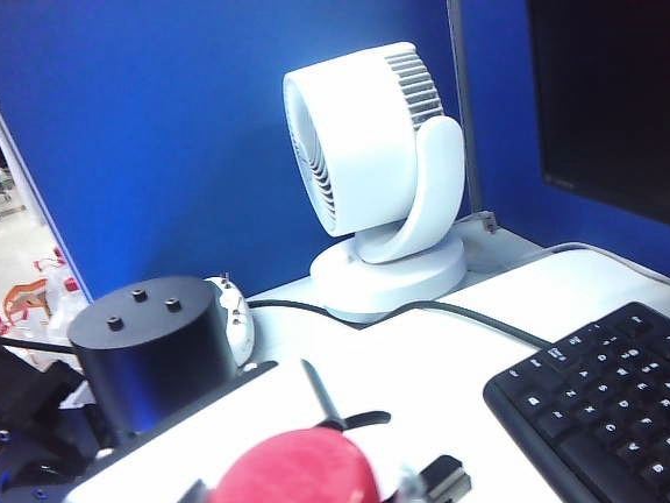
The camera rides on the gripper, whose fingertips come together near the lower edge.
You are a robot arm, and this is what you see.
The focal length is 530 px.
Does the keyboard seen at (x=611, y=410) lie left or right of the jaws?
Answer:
right
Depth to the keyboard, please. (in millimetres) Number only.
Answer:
352
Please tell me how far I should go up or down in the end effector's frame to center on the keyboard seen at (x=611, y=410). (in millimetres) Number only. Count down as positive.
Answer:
177
